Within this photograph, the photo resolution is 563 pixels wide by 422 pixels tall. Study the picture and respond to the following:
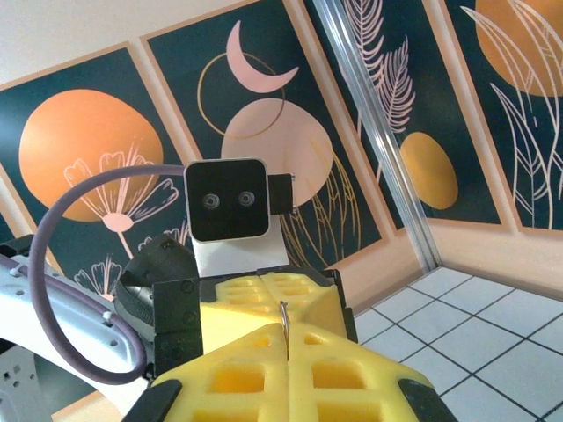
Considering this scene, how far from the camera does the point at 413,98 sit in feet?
2.243

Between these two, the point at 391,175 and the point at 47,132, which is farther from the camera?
the point at 391,175

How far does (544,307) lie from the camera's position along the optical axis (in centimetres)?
54.4

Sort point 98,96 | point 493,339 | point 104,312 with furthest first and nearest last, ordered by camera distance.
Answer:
point 98,96 → point 493,339 → point 104,312

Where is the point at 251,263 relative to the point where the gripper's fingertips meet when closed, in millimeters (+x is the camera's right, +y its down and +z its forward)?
(-18, -9, 91)

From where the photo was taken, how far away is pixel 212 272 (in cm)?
18.1

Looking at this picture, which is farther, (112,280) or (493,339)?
(112,280)

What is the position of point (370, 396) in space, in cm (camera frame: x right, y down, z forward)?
(1.5, 3.1, 5.8)

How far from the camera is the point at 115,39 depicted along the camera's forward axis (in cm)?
68.9

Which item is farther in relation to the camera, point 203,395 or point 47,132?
point 47,132

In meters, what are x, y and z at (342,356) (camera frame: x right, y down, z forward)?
(0.013, 0.029, 0.071)

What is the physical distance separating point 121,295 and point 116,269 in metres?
0.525

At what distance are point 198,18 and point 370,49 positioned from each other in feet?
1.216

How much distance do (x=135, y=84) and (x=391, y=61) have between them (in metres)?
0.522

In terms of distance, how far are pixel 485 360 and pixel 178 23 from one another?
0.824 m

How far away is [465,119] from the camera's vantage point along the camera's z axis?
590 mm

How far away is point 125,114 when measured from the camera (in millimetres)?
703

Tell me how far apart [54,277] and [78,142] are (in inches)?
18.42

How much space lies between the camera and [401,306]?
2.398ft

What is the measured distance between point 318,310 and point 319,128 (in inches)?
28.83

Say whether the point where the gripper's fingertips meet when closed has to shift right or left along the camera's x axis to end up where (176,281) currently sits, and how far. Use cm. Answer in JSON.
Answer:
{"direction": "left", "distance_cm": 5.3}

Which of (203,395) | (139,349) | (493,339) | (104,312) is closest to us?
(203,395)

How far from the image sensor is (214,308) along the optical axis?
0.112 metres

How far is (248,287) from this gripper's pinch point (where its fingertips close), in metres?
0.047

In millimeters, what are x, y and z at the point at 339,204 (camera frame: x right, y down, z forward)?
(138, -24, 820)

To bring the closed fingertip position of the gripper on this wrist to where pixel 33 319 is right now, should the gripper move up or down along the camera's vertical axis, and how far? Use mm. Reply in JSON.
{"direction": "down", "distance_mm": 49}

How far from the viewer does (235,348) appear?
0.076 m
